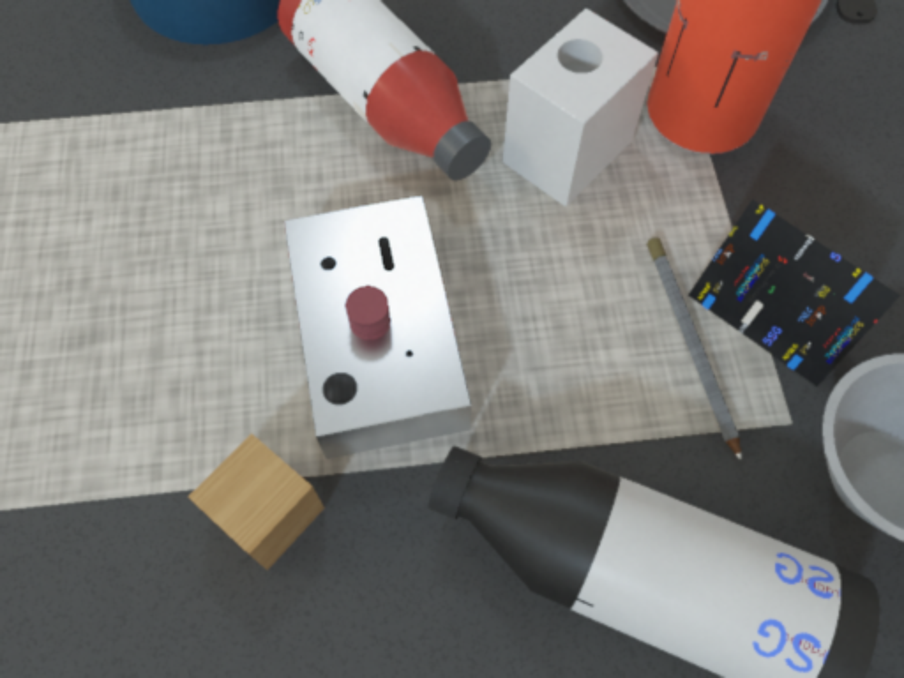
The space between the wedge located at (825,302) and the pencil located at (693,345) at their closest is 0.5 centimeters.
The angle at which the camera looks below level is 64°.
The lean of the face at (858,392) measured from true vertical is 25°.
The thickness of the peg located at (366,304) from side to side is 2.1 centimeters.
